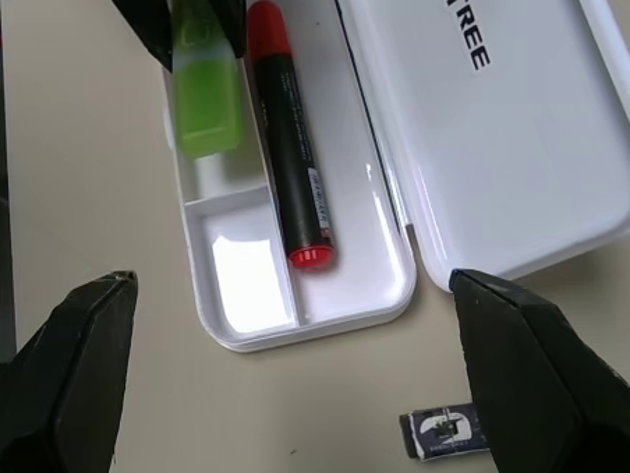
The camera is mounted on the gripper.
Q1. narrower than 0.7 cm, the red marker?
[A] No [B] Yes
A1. A

